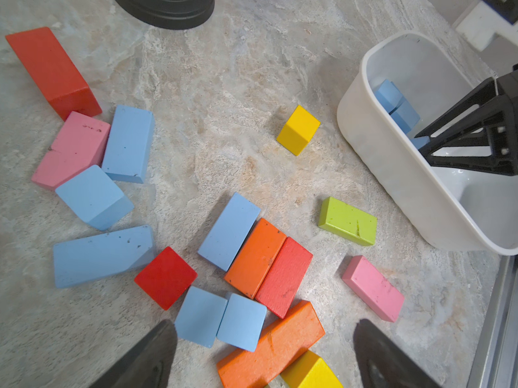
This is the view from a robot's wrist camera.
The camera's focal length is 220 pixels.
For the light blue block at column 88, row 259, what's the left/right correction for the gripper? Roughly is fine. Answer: left 12cm
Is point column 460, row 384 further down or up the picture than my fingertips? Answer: down
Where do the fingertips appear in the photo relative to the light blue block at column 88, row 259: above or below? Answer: below
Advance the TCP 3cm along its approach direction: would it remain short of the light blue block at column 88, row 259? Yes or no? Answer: yes
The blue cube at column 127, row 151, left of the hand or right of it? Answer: left
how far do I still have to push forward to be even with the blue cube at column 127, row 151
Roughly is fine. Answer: approx. 11cm
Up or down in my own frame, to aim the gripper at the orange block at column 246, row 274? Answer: down
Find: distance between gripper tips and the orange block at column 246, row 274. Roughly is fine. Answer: approx. 8cm
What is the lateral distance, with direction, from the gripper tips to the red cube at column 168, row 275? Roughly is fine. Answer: left 7cm
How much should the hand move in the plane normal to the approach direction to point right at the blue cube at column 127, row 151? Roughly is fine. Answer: left 11cm and up 4cm
